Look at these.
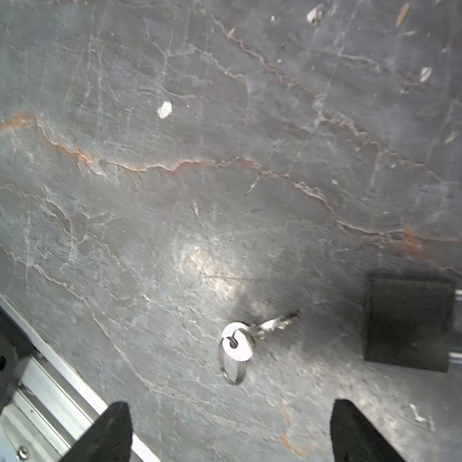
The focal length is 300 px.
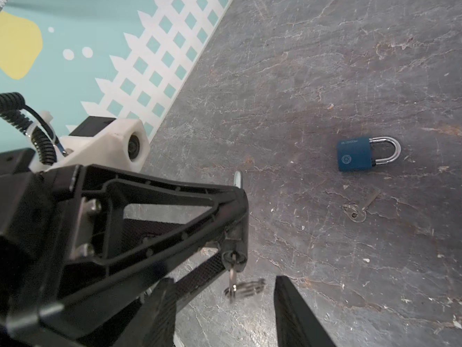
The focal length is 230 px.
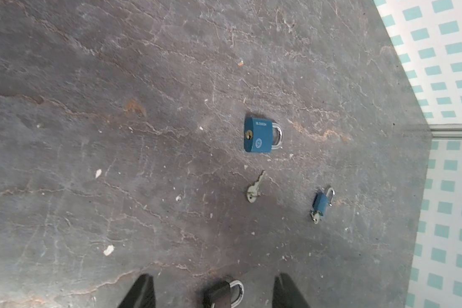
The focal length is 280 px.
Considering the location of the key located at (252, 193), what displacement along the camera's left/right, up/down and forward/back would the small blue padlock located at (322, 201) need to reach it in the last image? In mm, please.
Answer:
116 left, then 29 up, then 85 back
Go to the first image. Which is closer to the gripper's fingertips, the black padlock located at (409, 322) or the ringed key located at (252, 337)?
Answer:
ringed key
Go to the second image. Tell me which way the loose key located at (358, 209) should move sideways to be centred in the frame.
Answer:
left
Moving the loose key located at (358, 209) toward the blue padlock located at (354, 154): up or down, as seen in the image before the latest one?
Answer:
up
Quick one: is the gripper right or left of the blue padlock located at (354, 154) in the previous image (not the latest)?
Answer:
left
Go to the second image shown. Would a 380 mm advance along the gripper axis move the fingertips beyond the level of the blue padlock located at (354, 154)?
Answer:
yes
